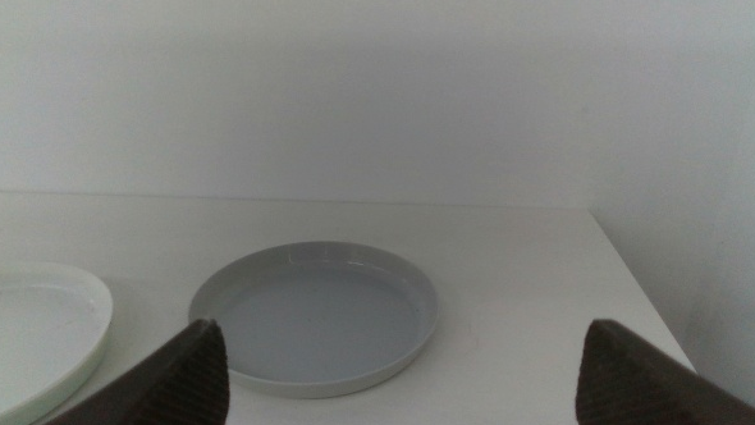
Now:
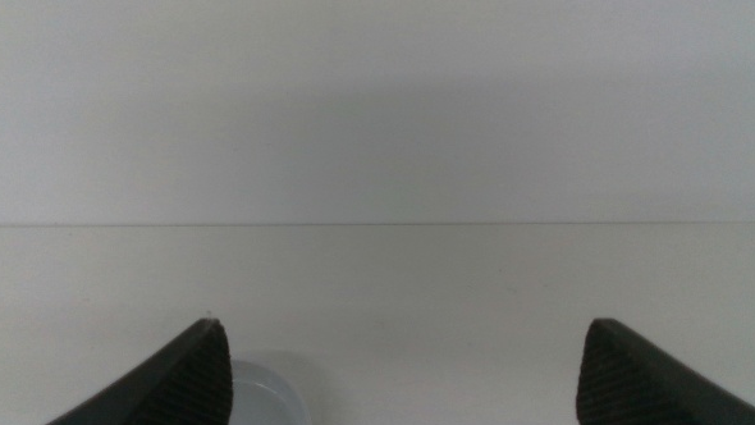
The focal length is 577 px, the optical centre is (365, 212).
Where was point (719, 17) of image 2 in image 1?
[516, 2]
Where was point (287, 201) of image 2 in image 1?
[129, 163]
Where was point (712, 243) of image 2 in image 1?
[523, 219]
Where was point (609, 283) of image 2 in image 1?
[433, 238]
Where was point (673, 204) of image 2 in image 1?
[491, 185]
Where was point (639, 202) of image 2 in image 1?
[462, 182]
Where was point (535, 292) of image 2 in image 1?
[365, 241]
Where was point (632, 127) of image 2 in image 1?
[454, 102]
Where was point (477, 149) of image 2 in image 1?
[322, 114]
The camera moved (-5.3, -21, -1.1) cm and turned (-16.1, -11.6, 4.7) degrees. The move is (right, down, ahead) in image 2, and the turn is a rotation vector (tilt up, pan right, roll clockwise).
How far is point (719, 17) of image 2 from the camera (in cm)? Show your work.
Same point in image 1: (516, 2)
Lens distortion: small
Corrected for the turn = (516, 2) rotated by (16.1, 11.6, -4.7) degrees = (660, -260)
Shift in y = -260 − 17 = -277 px
Pixels from centre = -260 − 212 = -472 px
Depth = (focal length × move down − pixels from centre × move ahead) ÷ shift = (577 × (-21) − (-472) × (-1.1)) ÷ (-277) = (-12117 − 519.2) ÷ (-277) = -12636.2 ÷ (-277) = 45.6 cm
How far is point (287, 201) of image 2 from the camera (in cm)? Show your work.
Same point in image 1: (129, 163)
Lens distortion: small
Corrected for the turn = (129, 163) rotated by (16.1, 11.6, -4.7) degrees = (238, 15)
Shift in y = 15 − 201 = -186 px
Pixels from centre = 15 − 212 = -197 px
Depth = (focal length × move down − pixels from centre × move ahead) ÷ shift = (577 × (-21) − (-197) × (-1.1)) ÷ (-186) = (-12117 − 216.7) ÷ (-186) = -12333.7 ÷ (-186) = 66.3 cm
